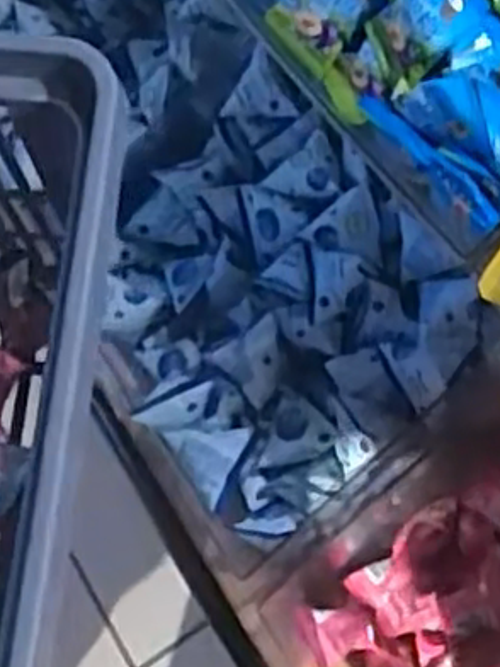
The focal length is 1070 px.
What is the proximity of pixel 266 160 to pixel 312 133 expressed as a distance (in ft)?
0.136

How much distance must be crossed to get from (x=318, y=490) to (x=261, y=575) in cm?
7.1

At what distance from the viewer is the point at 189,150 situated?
0.790m

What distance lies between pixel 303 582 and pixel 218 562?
0.068 m

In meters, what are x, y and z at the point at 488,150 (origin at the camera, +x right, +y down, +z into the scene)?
(0.111, -0.085, 0.483)

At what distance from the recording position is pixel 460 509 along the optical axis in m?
0.695

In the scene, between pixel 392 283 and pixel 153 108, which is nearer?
pixel 392 283

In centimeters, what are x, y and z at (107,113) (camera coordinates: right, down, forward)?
(-6.4, -10.1, 48.9)

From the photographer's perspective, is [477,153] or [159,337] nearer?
[477,153]

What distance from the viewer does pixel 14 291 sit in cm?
69.4

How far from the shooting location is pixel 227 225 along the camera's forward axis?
76.8 cm

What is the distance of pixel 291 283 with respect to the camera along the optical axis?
731 mm

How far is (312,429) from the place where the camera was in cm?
69.5

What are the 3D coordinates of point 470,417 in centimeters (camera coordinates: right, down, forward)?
(13.6, 5.1, 65.5)

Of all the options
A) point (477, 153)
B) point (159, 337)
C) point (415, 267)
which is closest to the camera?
point (477, 153)

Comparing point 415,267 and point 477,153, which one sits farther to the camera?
point 415,267

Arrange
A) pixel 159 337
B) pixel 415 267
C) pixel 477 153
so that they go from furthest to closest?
pixel 159 337
pixel 415 267
pixel 477 153

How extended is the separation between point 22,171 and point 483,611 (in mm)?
385

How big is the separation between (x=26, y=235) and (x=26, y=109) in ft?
0.553

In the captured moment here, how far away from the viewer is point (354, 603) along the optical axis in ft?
2.276

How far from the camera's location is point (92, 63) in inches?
19.18

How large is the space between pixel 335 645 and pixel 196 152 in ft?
1.160

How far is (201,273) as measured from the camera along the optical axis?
78.0cm
